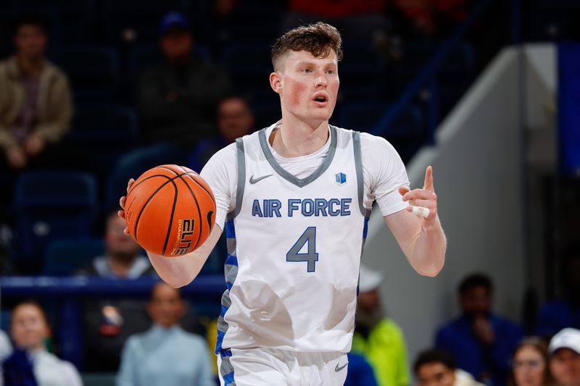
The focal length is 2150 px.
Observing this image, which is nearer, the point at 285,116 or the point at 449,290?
the point at 285,116

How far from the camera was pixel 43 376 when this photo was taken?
13115mm

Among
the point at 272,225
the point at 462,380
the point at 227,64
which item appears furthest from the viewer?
the point at 227,64

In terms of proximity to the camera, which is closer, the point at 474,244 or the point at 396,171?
the point at 396,171

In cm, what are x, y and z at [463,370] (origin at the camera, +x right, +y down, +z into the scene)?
(127, 129, 1566)

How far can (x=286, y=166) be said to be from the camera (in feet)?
25.9

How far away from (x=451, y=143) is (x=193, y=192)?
410 inches

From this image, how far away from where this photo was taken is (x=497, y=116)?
744 inches

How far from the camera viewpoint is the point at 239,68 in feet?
65.2

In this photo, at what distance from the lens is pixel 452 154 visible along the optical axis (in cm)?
1786

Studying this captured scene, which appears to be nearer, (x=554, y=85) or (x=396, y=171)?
(x=396, y=171)

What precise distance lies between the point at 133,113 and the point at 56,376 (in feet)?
19.9

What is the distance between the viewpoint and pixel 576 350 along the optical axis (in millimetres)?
12850

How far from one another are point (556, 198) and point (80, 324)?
7906mm

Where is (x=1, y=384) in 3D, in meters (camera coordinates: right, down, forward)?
(-1.74, 1.16, 12.98)

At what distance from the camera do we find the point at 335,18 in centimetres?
1963

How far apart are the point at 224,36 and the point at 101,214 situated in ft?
14.0

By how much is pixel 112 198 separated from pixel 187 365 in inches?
152

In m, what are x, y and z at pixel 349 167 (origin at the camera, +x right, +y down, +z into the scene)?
(0.22, -0.09, 7.90)

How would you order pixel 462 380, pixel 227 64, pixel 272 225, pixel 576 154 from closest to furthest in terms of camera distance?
pixel 272 225 < pixel 462 380 < pixel 576 154 < pixel 227 64

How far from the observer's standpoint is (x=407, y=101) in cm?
1665

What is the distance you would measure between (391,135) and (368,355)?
285 centimetres

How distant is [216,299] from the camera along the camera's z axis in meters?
14.4
